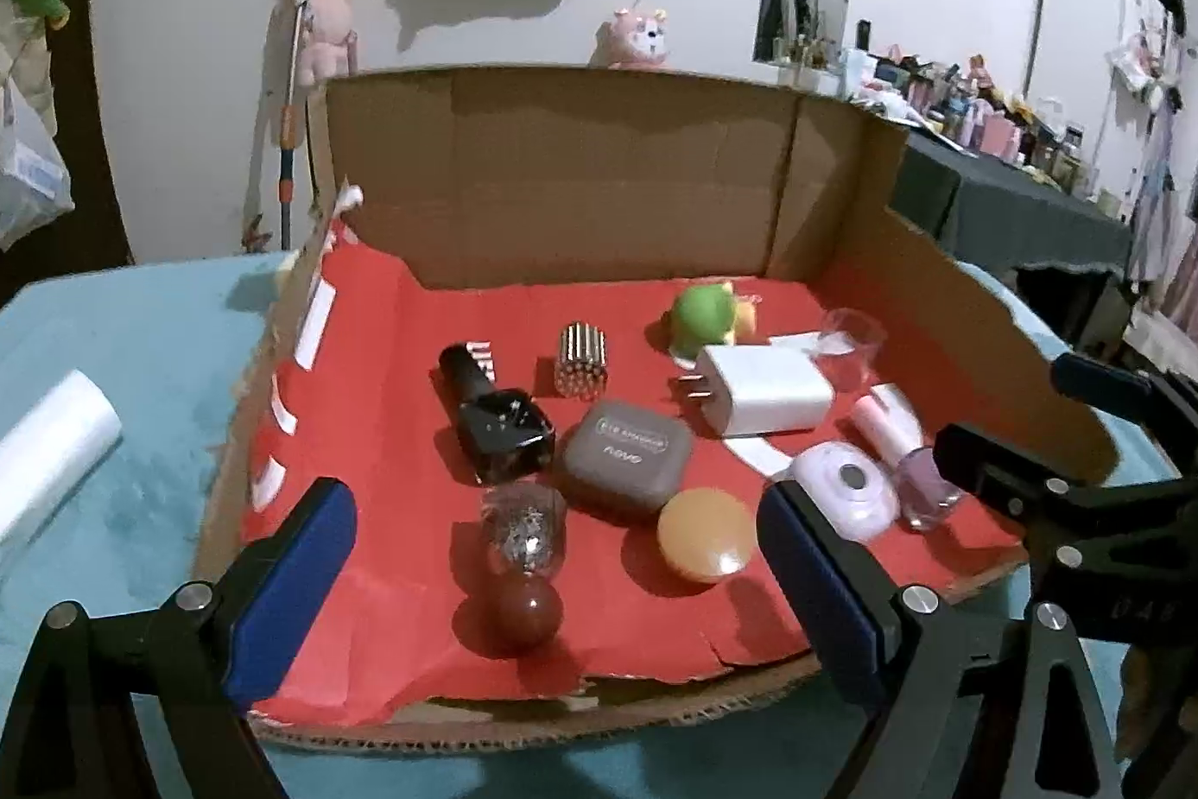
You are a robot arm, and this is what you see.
<question>To centre the toy in the frame, would a left or right pan of the camera help?</question>
<answer>left</answer>
<question>Suppose the image is cut in two down the middle and only the left piece is saved. Is the toy in the saved piece?</question>
<answer>yes</answer>
